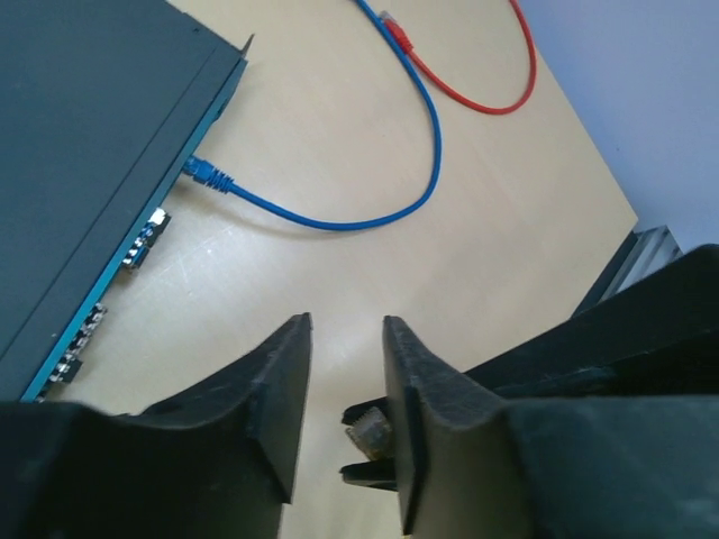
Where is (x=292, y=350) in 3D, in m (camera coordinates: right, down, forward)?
(-0.020, 0.021, 0.124)

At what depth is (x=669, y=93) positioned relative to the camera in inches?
19.42

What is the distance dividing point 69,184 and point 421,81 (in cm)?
32.6

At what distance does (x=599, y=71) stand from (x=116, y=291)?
56.7 cm

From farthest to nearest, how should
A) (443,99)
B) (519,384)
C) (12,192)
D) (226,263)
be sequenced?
(443,99)
(226,263)
(12,192)
(519,384)

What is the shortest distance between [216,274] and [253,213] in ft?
0.174

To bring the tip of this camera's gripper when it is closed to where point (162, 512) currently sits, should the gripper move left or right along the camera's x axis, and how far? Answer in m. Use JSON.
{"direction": "left", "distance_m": 0.019}

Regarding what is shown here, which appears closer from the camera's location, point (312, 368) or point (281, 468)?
point (281, 468)

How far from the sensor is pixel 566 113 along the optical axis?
1.786 ft

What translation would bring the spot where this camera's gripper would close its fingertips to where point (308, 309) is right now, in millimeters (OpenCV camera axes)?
(-34, 8, 175)

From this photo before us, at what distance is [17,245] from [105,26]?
0.137 meters

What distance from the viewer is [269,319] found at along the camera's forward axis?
308mm

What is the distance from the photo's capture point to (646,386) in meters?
0.120

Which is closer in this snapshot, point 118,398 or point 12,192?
point 12,192

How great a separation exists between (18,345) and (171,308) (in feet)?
0.281

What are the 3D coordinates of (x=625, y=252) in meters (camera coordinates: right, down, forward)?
(0.332, -0.030, 0.552)

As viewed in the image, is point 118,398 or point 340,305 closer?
point 118,398

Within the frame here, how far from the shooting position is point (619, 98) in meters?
0.525

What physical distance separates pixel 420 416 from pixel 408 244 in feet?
1.034

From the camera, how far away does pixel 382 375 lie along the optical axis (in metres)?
0.343

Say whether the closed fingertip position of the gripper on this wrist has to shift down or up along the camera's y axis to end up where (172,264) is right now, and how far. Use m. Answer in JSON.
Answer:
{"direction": "up", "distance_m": 0.024}

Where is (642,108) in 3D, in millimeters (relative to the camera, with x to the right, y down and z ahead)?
(332, -199, 517)

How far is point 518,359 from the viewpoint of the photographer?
0.131 m

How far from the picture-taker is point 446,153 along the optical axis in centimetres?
42.7

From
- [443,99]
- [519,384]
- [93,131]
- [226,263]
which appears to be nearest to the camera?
[519,384]

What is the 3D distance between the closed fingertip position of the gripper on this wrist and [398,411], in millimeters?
49

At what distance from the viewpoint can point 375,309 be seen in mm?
352
